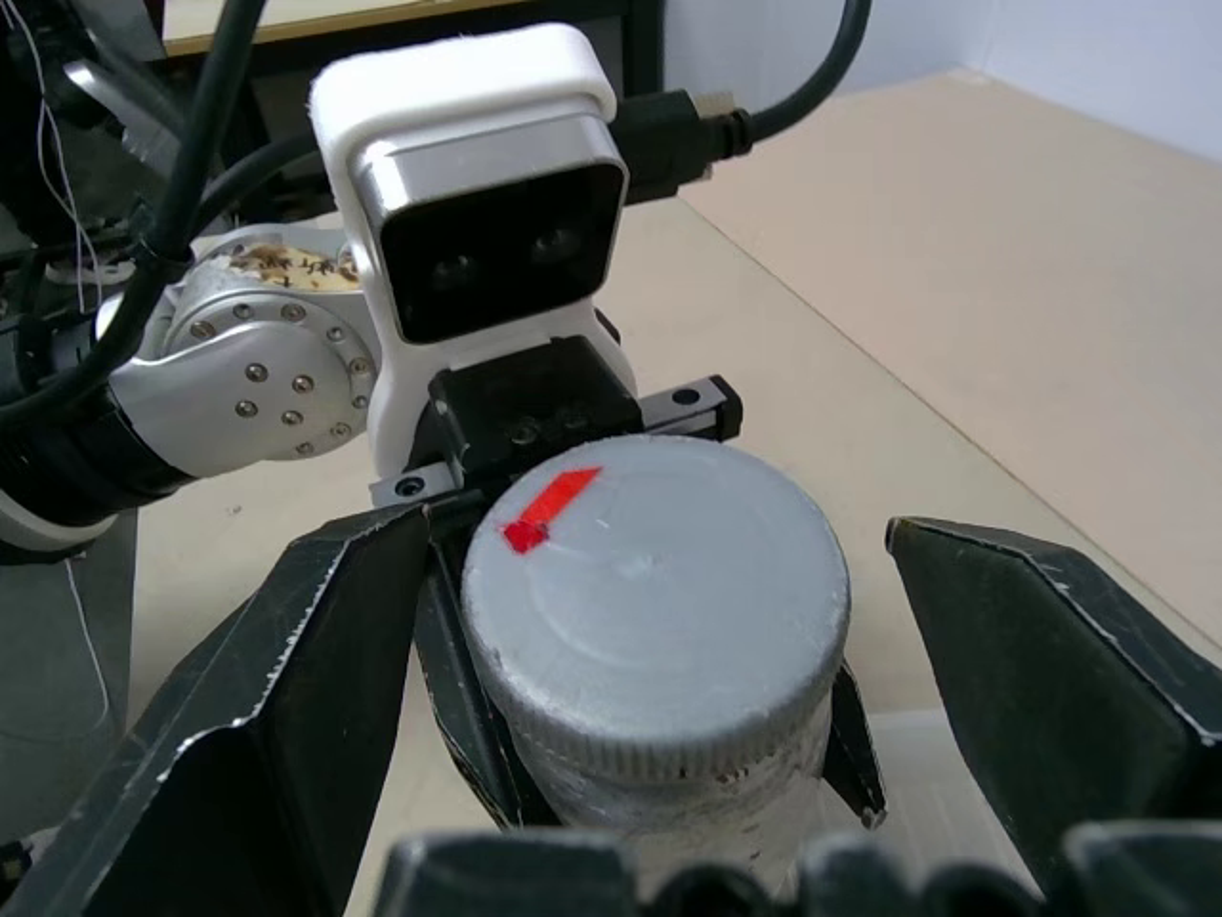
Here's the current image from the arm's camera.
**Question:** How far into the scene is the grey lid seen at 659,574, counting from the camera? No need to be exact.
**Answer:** 4 in from the camera.

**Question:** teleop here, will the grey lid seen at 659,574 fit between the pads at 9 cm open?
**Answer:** Yes.

